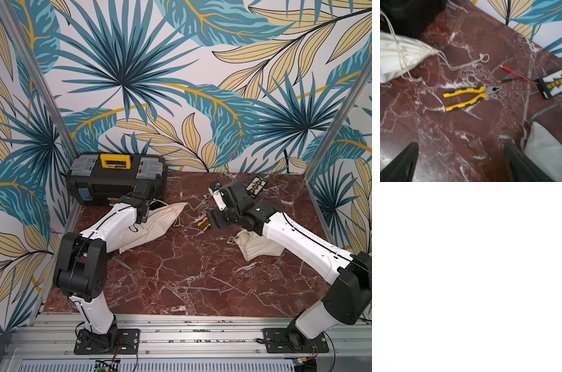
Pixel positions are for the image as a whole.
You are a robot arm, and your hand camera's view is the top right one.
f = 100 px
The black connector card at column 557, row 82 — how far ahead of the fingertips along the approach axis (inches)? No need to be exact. Close to 10 in.
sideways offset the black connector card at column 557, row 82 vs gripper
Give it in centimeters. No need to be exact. It's 31 cm to the right.
